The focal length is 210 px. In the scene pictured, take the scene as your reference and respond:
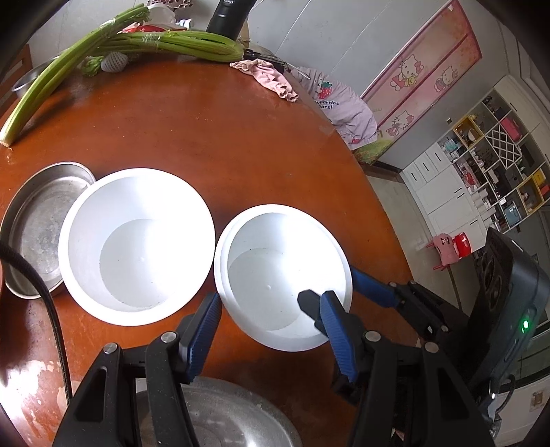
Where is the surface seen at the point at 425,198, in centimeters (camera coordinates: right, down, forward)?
(209.2, -57.7, 229.7)

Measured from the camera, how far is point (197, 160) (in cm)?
22.0

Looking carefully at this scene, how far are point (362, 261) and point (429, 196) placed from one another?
2875 millimetres

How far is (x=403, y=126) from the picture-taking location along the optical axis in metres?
1.59

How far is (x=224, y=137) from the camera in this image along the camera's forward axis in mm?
257

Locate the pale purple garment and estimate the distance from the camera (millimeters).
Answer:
(339, 103), 964 millimeters

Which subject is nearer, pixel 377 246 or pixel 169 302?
pixel 169 302

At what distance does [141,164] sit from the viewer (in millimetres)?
187

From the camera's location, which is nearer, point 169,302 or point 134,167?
point 169,302

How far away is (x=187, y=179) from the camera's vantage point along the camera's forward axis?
204mm

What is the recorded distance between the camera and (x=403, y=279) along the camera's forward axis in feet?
0.94

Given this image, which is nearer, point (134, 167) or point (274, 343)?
point (274, 343)

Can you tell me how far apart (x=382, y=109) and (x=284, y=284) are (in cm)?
188.3

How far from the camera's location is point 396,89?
113.2 centimetres

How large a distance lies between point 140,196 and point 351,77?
4.995ft

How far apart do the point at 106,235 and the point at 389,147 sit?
2477 millimetres

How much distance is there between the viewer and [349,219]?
288mm

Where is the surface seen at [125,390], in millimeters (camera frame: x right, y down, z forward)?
(-55, 56, 49)
